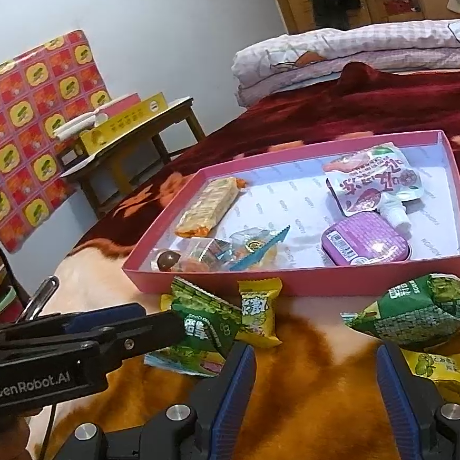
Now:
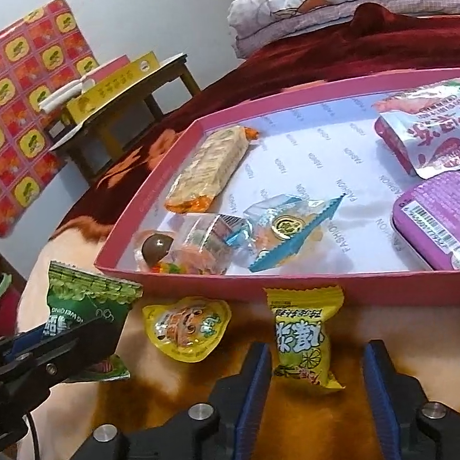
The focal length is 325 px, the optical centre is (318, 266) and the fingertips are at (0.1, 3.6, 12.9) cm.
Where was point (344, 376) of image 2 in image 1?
[282, 336]
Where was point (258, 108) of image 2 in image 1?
[249, 164]
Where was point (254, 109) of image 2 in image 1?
[245, 164]
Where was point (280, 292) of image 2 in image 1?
[246, 283]
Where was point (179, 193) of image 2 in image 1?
[186, 224]
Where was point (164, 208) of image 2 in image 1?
[174, 234]
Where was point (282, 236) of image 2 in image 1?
[250, 251]
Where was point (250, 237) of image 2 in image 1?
[232, 254]
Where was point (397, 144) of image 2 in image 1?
[334, 194]
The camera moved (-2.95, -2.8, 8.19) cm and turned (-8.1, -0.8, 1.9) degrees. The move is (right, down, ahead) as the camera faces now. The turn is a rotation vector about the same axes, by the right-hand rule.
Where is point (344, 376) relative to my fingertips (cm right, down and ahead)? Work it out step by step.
Same point in image 1: (282, 336)
Lens distortion: small
Without the rotation = (282, 336) rotated by (8.1, 0.8, -1.9) degrees = (289, 290)
Parallax in y = 290 - 376 = -86 px
Pixels from centre = 290 - 266 = 24 px
Depth = (focal length * move down - pixels from centre * move ahead) / parallax = (325 * (-2.8) - 24 * 8.19) / (-86) = (-910 - 196.56) / (-86) = -1106.56 / (-86) = 12.9 cm
Right of the camera ~ 1.1 cm
Down from the camera ~ 4.5 cm
Offset = (right, down, depth) - fingertips = (1.1, 4.5, 12.9) - (0.1, 3.6, 12.9) = (1.0, 0.9, 0.0) cm
If I closed now, would that point be between the fingertips? yes
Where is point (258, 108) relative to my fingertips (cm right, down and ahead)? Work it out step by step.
Same point in image 1: (249, 164)
Lens distortion: too large to triangulate
Depth by eye ~ 24.9 cm
Right of the camera ~ -5.1 cm
Down from the camera ~ -13.5 cm
Offset = (right, down, depth) - fingertips = (-5.1, -13.5, 24.9) - (0.1, 3.6, 12.9) = (-5.2, -17.1, 12.0) cm
If I closed now, would that point be between the fingertips? no
